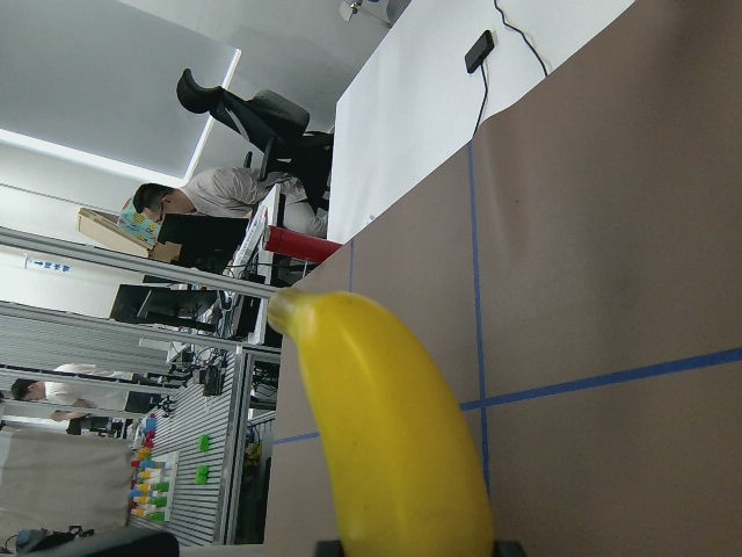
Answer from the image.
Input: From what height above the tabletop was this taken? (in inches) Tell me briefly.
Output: It's 17.7 inches up.
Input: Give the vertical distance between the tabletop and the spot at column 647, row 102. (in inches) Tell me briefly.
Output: It's 0.0 inches up.
